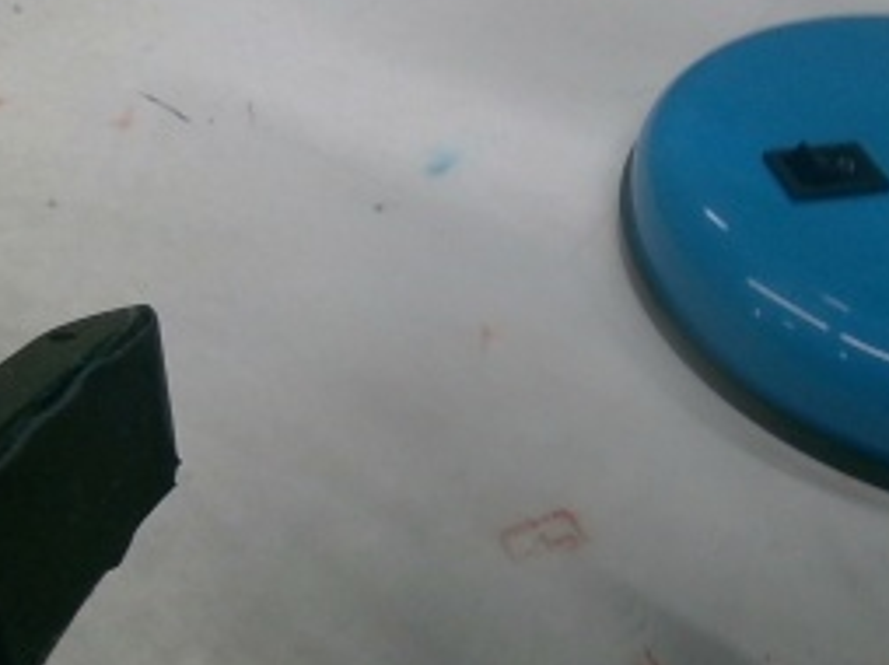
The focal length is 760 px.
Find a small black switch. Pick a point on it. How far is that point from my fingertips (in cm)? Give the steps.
Where the fingertips would meet: pixel (538, 351), depth: about 11.2 cm
Small black switch: pixel (820, 173), depth: about 15.4 cm
Ahead = object depth - fingertip depth = 15.4 - 11.2 = 4.2 cm
Right of the fingertips: about 6.1 cm
Down from the fingertips: about -3.4 cm
Distance = sqrt(ahead^2 + right^2 + down^2) = sqrt(4.2^2 + 6.1^2 + (-3.4)^2) = 8.1 cm
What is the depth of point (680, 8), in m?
0.259
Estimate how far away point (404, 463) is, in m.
0.141
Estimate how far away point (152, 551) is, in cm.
13.0
